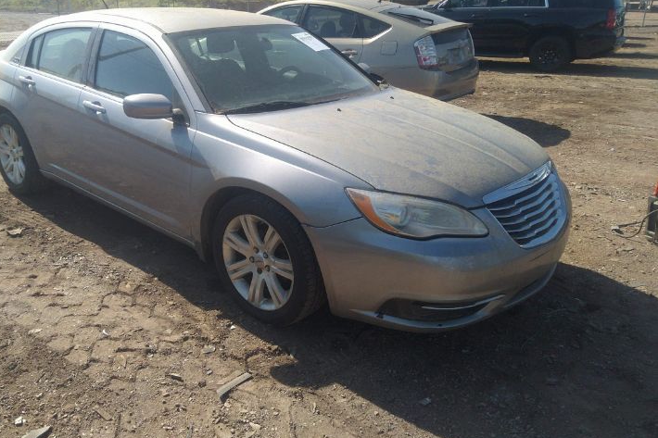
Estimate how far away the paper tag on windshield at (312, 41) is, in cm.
463.3
